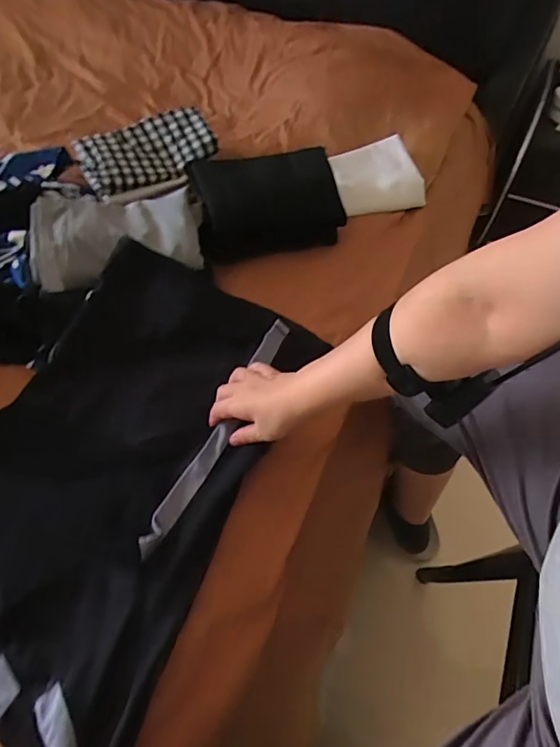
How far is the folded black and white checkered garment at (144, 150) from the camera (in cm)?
90.2
